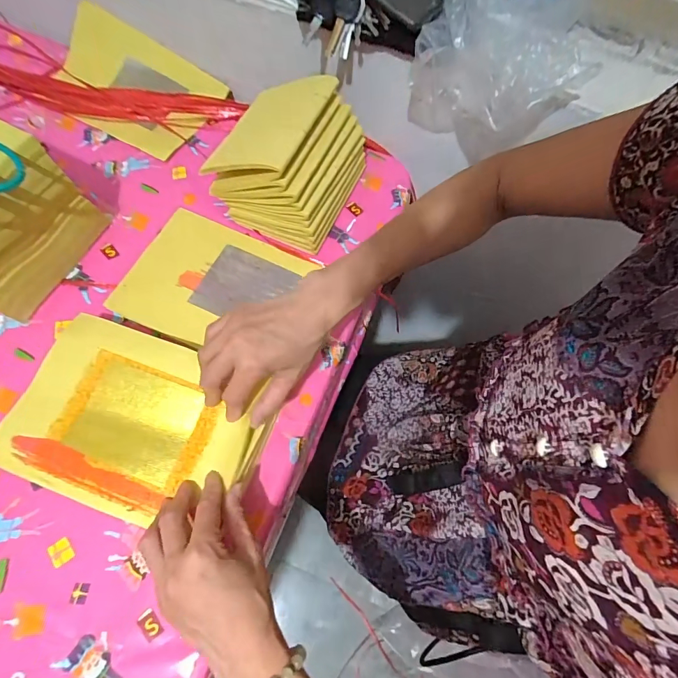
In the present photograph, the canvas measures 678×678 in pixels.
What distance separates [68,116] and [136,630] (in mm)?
654

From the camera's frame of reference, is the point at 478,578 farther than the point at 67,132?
No

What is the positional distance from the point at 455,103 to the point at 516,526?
17.38 inches

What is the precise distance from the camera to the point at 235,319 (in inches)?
13.32

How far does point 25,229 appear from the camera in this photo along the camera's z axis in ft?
1.347

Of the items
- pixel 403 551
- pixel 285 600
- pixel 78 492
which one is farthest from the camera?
pixel 285 600

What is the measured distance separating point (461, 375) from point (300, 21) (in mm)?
471

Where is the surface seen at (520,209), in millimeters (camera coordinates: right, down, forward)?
(172, -123, 374)

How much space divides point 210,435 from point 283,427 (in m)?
0.076

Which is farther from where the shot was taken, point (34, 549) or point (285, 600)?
point (285, 600)

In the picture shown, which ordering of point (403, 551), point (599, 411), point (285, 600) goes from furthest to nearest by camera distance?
1. point (285, 600)
2. point (403, 551)
3. point (599, 411)

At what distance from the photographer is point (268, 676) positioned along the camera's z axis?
266mm

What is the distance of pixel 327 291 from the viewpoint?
0.345 m

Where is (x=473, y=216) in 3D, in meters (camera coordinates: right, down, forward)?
(0.124, -0.113, 0.365)

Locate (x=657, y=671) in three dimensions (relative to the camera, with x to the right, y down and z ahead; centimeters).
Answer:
(14.1, 14.8, 17.5)

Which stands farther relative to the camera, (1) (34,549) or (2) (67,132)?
(2) (67,132)

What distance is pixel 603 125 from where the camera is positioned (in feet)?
0.973

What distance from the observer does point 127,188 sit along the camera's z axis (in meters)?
0.526

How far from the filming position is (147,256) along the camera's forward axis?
1.553 ft

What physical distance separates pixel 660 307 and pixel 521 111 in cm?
29.1

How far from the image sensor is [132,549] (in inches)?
14.49

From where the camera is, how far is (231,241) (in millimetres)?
494

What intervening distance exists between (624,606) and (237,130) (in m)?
0.498
